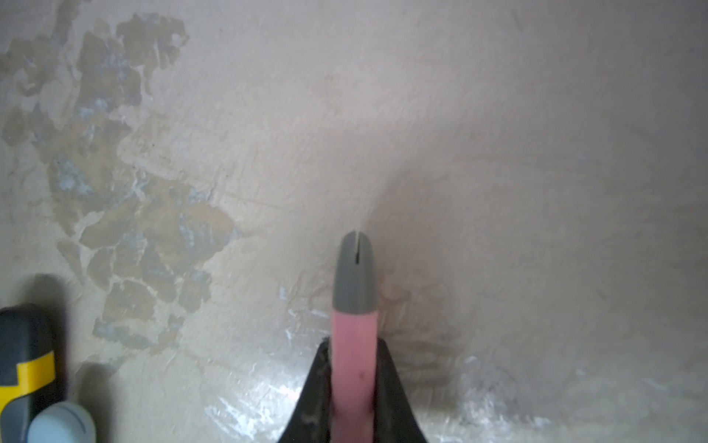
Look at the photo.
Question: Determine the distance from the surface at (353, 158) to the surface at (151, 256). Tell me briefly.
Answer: The distance separating the surface at (353, 158) and the surface at (151, 256) is roughly 104 mm.

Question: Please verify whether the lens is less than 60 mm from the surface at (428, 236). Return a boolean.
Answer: false

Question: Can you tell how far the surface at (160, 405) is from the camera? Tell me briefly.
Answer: The surface at (160, 405) sits 118 mm from the camera.

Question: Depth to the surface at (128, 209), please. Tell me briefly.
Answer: The camera is separated from the surface at (128, 209) by 119 mm.

